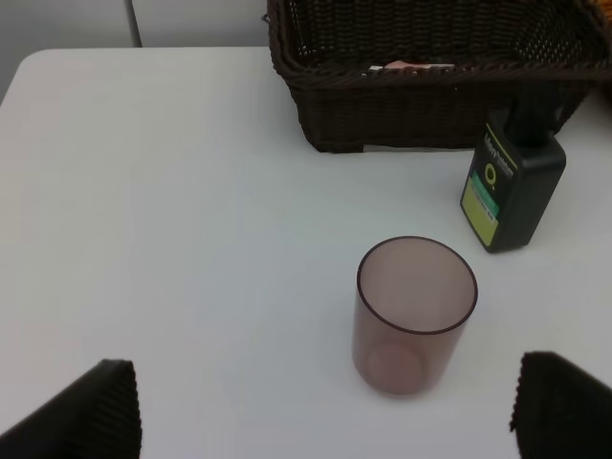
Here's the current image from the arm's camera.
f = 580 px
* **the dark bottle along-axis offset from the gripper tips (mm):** 277
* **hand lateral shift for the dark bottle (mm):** 137 to the right
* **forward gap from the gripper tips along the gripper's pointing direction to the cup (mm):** 233
